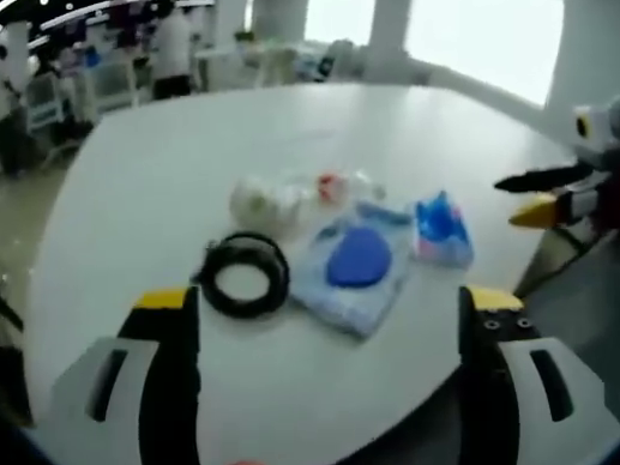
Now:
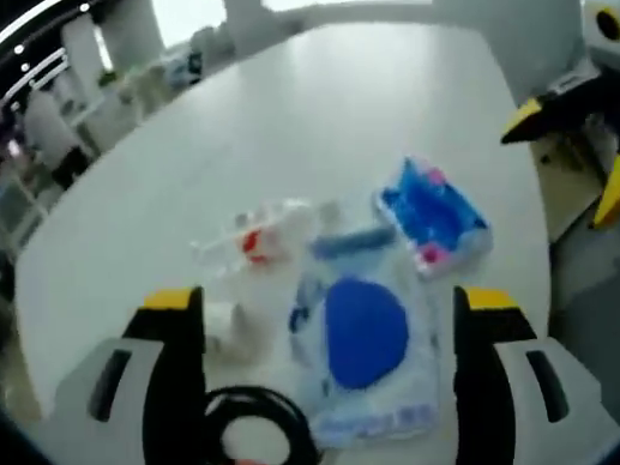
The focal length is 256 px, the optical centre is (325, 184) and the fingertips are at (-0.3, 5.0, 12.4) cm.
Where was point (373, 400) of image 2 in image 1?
[339, 294]
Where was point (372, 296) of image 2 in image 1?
[376, 245]
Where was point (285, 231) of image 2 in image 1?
[348, 187]
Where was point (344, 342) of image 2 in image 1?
[345, 256]
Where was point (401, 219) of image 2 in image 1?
[419, 219]
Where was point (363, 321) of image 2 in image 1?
[363, 252]
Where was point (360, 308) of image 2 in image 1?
[365, 245]
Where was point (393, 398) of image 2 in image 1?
[352, 300]
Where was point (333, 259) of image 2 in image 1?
[367, 217]
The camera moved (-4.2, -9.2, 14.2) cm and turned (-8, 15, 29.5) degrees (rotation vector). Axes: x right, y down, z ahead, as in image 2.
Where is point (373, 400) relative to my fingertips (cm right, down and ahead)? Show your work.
In image 1: (339, 294)
Lens distortion: too large to triangulate
Estimated depth ≈ 14.6 cm
Right of the camera ≈ 3.8 cm
Down from the camera ≈ 17.3 cm
Offset = (right, down, depth) - fingertips = (3.8, 17.3, 14.6) - (-0.3, 5.0, 12.4) = (4.1, 12.3, 2.2) cm
Would closing now pinch that exact spot? no
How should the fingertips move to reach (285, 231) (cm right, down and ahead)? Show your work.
In image 1: (348, 187)
Lens distortion: small
Corrected for the turn = (348, 187) rotated by (8, -15, -29.5) degrees = (272, 158)
Parallax in y = 158 - 231 = -73 px
Pixels from centre = 158 - 184 = -26 px
Depth = (focal length · move down - pixels from centre · move ahead) / parallax = (256 · (-9.2) - (-26) · 14.2) / (-73) = (-2355.2 - (-369.2)) / (-73) = -1986 / (-73) = 27.2 cm
Right of the camera ≈ -4.5 cm
Down from the camera ≈ 5.2 cm
Offset = (right, down, depth) - fingertips = (-4.5, 5.2, 27.2) - (-0.3, 5.0, 12.4) = (-4.2, 0.2, 14.8) cm
Would closing now pinch that exact spot? no
